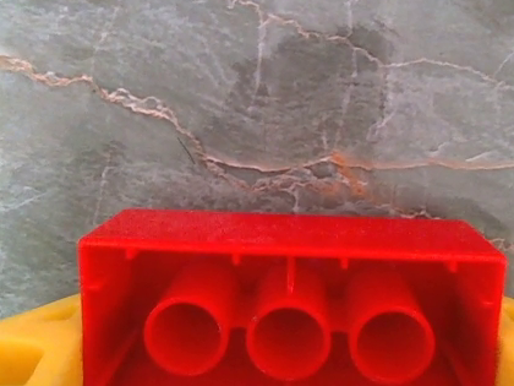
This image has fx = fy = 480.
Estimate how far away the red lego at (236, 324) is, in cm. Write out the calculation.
Actual span ~ 6.1 cm
Opposite edges: (83, 319), (496, 333)
Apparent span = sqrt((496 - 83)**2 + (333 - 319)**2) = 413 px
Depth = focal length * actual span / apparent span = 480 * 6.1 / 413 = 7.1 cm
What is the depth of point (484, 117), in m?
0.09
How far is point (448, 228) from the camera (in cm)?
8.3
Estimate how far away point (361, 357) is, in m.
0.07
